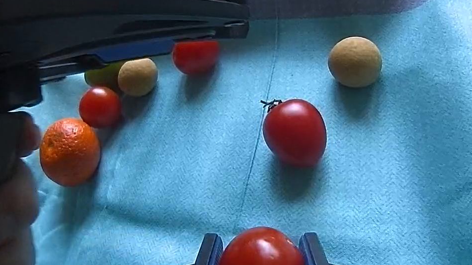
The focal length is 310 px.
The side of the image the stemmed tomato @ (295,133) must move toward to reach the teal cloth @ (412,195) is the right.
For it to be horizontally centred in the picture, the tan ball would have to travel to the left.
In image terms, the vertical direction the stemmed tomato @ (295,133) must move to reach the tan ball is up.
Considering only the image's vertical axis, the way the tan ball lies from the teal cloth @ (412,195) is up.
